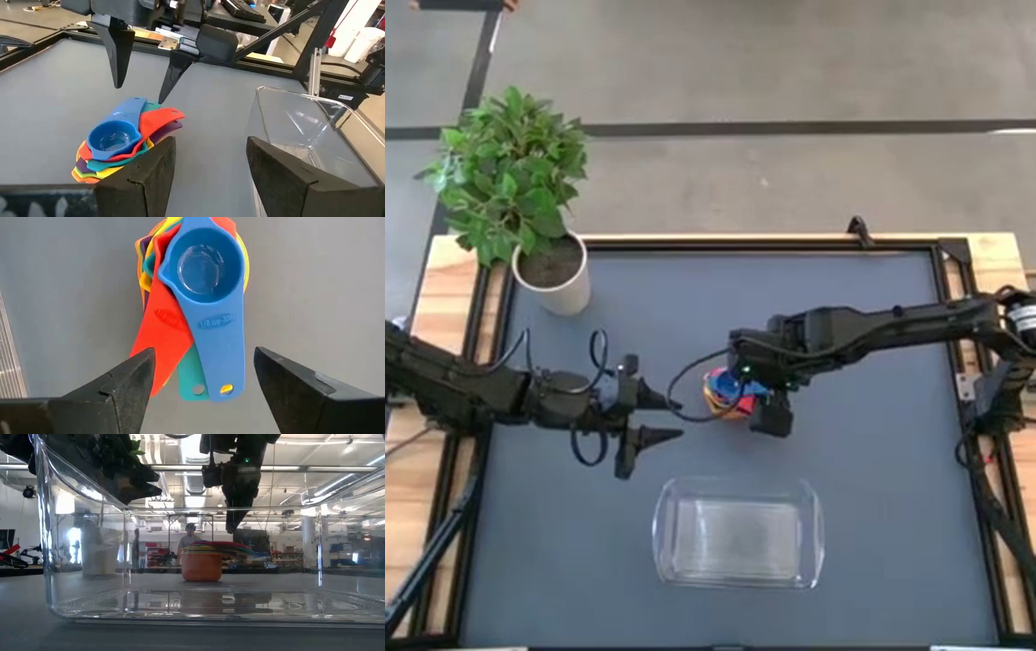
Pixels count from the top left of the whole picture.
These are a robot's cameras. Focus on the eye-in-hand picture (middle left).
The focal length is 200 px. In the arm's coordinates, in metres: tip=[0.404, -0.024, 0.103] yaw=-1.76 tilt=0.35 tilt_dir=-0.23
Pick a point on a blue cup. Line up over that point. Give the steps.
Blue cup: pixel (201, 268)
Where the gripper would land: (204, 350)
Gap right in the picture ≈ -0.002 m
Gap up in the picture ≈ 0.061 m
Picture right, in the arm's axes = (cos(yaw), sin(yaw)) = (cos(-1.76), sin(-1.76)) = (-0.188, -0.982)
Picture up, in the arm's axes = (-sin(yaw), cos(yaw)) = (0.982, -0.188)
Move = gap right × picture right + gap up × picture up = -0.002 × (-0.188, -0.982) + 0.061 × (0.982, -0.188) = (0.060, -0.010) m
New position = tip + move = (0.404, -0.024) + (0.060, -0.010) = (0.464, -0.034) m
Length of the move = √(0.060² + (-0.010)²) = 0.061 m
Lined up already (within 0.02 m)? 0.061 ≥ 0.02, so no
